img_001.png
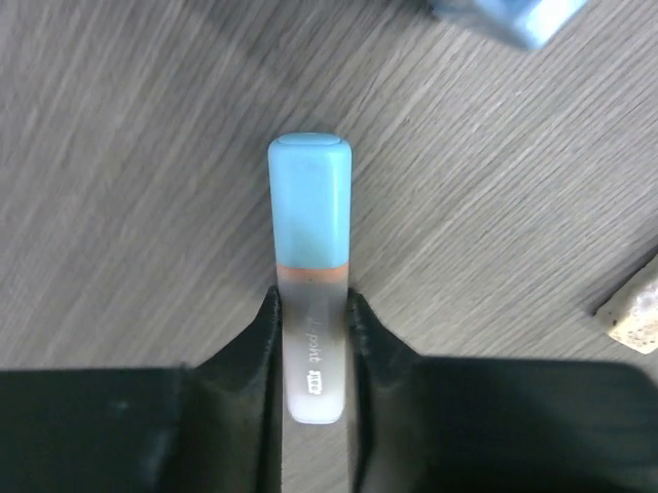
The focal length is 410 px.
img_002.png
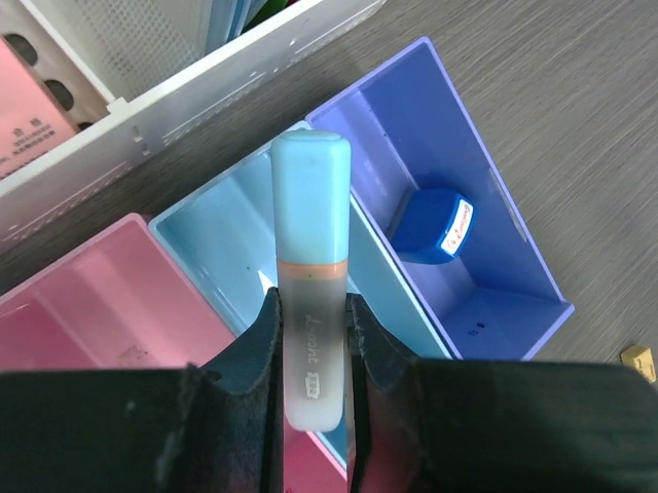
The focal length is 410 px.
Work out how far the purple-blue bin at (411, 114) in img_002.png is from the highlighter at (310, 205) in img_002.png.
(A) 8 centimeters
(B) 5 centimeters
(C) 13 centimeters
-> C
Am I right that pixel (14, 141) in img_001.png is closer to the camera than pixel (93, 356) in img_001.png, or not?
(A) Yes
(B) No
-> A
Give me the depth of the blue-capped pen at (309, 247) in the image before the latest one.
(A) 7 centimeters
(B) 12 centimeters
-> B
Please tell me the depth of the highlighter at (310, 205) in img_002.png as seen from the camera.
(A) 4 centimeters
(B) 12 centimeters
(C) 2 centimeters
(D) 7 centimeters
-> B
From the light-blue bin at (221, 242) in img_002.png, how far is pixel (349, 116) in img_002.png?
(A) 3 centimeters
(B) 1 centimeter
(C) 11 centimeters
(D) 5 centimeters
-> C
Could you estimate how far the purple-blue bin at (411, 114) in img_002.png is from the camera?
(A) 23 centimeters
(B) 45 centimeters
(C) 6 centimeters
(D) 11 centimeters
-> A
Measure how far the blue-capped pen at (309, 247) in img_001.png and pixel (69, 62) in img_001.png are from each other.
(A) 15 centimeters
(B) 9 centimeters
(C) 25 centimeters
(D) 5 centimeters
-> B
